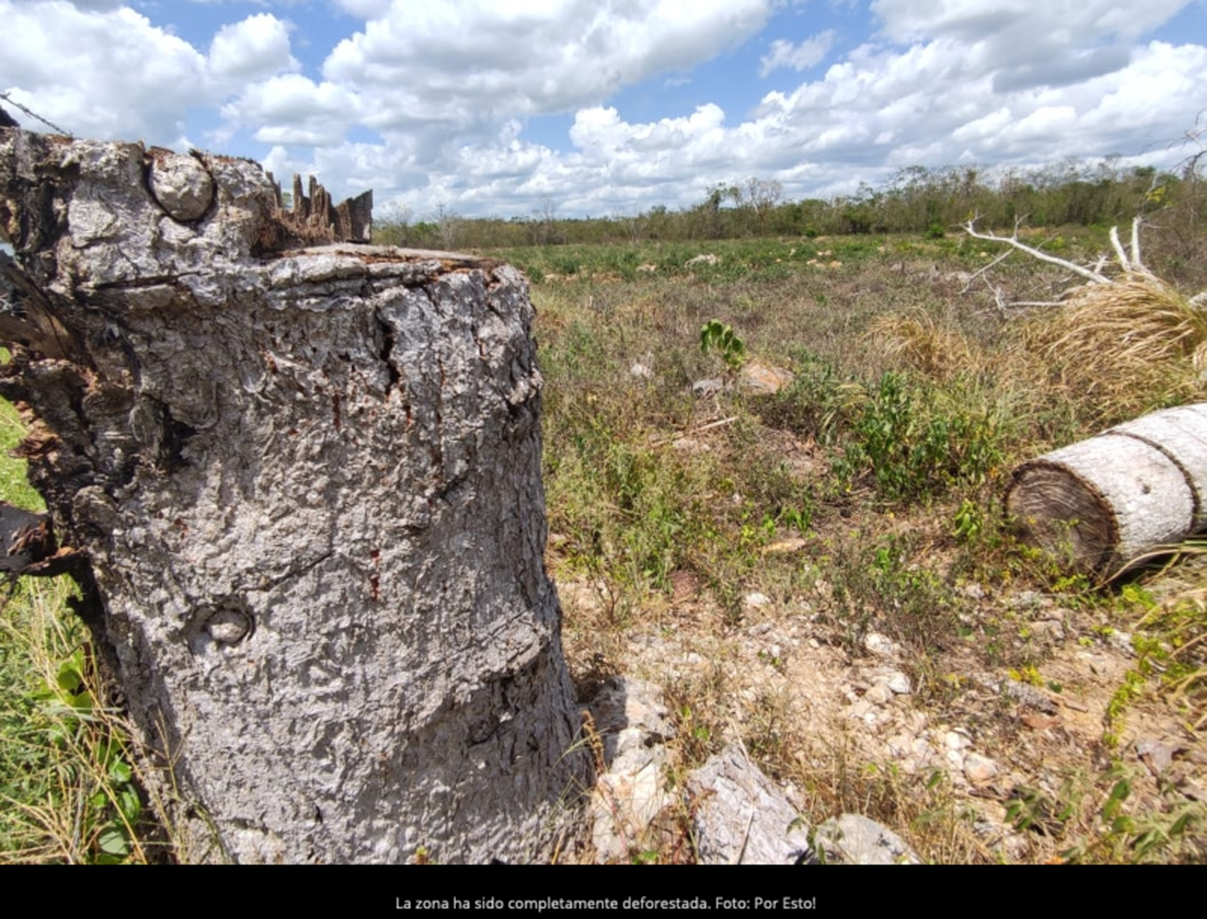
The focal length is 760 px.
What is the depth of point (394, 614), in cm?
99.3
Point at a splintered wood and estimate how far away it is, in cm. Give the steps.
Location: (323, 215)
Endpoints: (276, 202), (371, 227)
Size in the image = sqrt((371 - 276)^2 + (227 - 202)^2) = 98 px
Actual size ≈ 13.6 cm
Distance from the camera = focal length * actual size / size in the image = 760 * 13.6 / 98 = 105.5 cm
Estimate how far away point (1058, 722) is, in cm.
152.6
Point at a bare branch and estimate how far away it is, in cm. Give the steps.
Location: (1035, 252)
Endpoints: (964, 225), (1111, 282)
Size in the image = sqrt((1111 - 964)^2 + (282 - 225)^2) = 158 px
Actual size ≈ 75.5 cm
Distance from the camera = focal length * actual size / size in the image = 760 * 75.5 / 158 = 363.2 cm
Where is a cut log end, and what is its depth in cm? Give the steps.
Location: (1062, 515)
Endpoints: (1014, 476), (1111, 556)
Size in the image = sqrt((1111 - 1014)^2 + (556 - 476)^2) = 126 px
Actual size ≈ 31.3 cm
Distance from the camera = focal length * actual size / size in the image = 760 * 31.3 / 126 = 188.8 cm
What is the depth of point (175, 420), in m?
0.905
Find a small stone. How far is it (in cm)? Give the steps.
Location: (743, 815)
Endpoints: (696, 770), (797, 863)
Size in the image = sqrt((797 - 696)^2 + (863 - 770)^2) = 137 px
Actual size ≈ 21.1 cm
Distance from the camera = focal length * actual size / size in the image = 760 * 21.1 / 137 = 117.1 cm
